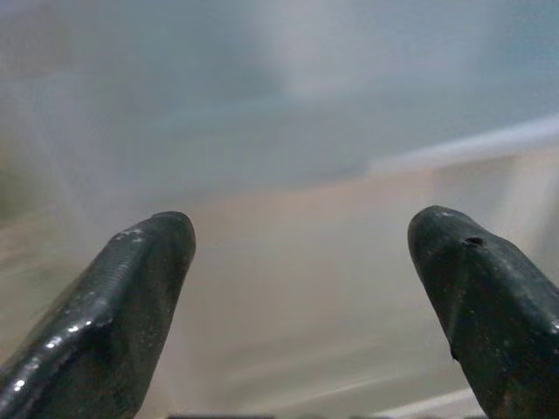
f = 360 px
point (181,231) or point (95,285) nearer camera: point (95,285)
range point (506,367) to point (114,263) (mm): 73
distance from point (122,352) to point (173,280) (mm): 24
estimated depth of point (122,352) (mm): 62
depth to point (173,280) (mm): 84
depth reading for point (136,230) (mm): 77
measured distance point (181,231) to point (95,285) (mm): 31
